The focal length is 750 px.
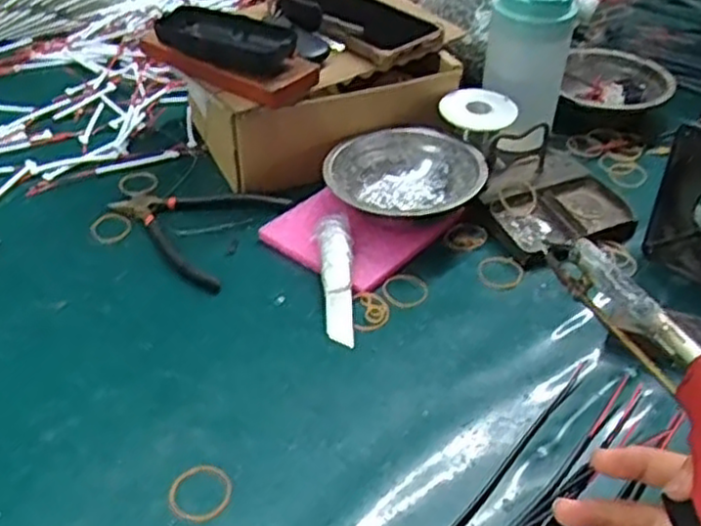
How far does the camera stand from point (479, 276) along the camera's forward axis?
577 mm

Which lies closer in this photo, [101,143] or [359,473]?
[359,473]

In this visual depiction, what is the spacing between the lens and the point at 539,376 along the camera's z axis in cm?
49.8

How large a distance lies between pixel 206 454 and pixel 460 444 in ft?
0.499

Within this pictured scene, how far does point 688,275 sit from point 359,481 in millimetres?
310

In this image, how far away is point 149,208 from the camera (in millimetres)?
628

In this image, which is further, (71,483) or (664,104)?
(664,104)

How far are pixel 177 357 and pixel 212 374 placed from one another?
0.030 m

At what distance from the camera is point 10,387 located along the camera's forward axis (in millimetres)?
472

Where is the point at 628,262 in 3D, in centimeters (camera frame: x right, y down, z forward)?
(21.6, 0.0, 58.4)

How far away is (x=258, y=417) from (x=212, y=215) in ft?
0.719

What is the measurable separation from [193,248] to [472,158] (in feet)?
0.784

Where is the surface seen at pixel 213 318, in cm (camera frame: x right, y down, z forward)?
(-9.8, 3.9, 53.6)

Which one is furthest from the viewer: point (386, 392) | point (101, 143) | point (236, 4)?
point (236, 4)

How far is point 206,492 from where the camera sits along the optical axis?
0.424 m

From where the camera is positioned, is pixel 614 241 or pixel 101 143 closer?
pixel 614 241

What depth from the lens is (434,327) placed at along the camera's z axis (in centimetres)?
53.2

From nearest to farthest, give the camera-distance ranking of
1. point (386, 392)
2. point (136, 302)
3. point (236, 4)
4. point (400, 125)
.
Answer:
point (386, 392)
point (136, 302)
point (400, 125)
point (236, 4)

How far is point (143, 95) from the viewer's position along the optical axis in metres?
0.785

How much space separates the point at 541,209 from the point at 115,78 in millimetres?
475

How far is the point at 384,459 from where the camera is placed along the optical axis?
0.443 meters

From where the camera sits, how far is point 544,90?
68.9 cm

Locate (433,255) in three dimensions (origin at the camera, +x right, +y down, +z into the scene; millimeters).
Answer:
(65, -6, 589)
